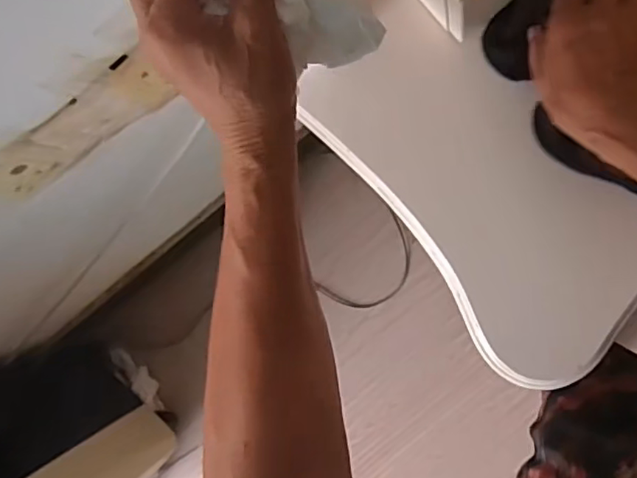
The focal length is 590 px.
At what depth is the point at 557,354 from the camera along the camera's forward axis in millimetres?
460

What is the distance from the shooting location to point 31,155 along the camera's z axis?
63.1 centimetres

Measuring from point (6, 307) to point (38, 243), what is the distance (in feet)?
0.54

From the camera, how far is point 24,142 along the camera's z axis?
608mm

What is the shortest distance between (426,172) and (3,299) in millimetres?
678

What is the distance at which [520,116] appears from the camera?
45.0 cm

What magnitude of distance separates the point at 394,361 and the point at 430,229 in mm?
789

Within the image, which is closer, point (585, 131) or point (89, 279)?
point (585, 131)

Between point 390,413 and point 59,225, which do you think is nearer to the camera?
point 59,225

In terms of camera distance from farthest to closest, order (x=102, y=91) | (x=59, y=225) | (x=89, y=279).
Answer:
1. (x=89, y=279)
2. (x=59, y=225)
3. (x=102, y=91)

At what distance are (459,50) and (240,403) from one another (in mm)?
310

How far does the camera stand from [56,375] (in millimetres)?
1249

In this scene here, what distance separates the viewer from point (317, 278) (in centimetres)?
124.6

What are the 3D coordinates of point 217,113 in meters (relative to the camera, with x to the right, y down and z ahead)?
(-0.053, -0.068, 0.325)

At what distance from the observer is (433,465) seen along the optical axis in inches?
47.95

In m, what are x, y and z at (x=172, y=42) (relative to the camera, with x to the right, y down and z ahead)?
(-0.072, -0.100, 0.304)

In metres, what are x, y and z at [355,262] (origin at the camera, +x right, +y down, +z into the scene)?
(0.082, 0.048, 1.241)

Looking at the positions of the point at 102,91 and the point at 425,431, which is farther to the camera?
the point at 425,431

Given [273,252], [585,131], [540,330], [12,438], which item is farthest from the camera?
[12,438]

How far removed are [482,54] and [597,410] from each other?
30.5cm

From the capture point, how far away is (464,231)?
0.48 m

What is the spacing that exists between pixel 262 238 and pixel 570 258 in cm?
26.8

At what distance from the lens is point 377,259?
4.038ft
